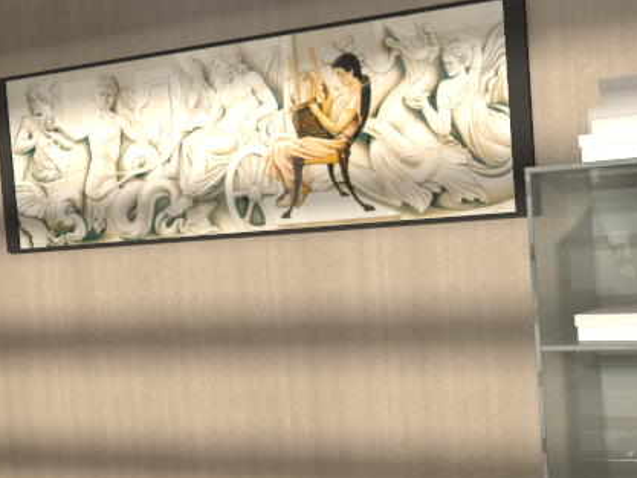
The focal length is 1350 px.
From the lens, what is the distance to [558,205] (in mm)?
2546

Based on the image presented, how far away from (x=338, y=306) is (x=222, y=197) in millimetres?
414

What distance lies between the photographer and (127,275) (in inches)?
142

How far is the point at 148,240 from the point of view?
354cm

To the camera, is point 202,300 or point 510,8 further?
point 202,300

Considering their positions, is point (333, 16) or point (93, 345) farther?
point (93, 345)

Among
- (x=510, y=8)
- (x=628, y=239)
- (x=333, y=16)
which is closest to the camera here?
(x=628, y=239)

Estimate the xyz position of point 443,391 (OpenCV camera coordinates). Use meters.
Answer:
(0.29, 0.36, 3.20)

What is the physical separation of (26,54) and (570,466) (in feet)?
6.46

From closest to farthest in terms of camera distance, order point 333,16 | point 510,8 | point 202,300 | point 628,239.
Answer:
point 628,239
point 510,8
point 333,16
point 202,300

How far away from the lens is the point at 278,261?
3385mm

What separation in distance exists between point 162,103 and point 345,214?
596 mm

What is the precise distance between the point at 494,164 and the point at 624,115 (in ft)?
2.30

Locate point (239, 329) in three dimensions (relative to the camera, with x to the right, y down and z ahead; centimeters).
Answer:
(-20, 23, 345)

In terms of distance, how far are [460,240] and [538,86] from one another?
0.38 m

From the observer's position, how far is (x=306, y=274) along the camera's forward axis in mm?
3351

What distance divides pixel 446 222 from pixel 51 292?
1.19 metres

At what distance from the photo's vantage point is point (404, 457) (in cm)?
325

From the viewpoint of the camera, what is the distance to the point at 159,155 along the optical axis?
138 inches

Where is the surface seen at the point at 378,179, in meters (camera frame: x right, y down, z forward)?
(0.14, -0.14, 3.23)

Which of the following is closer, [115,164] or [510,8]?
[510,8]

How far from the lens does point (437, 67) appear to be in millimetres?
3151

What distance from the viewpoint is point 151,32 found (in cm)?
352
